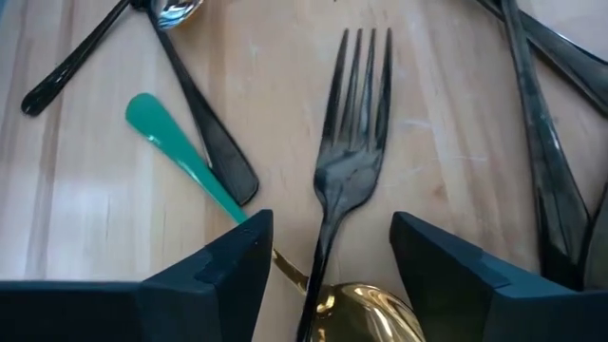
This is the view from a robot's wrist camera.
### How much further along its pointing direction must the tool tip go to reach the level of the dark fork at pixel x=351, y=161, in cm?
2.0 cm.

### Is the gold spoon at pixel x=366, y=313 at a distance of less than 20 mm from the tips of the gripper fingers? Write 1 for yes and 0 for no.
0

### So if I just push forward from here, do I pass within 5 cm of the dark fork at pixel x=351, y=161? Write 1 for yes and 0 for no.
1

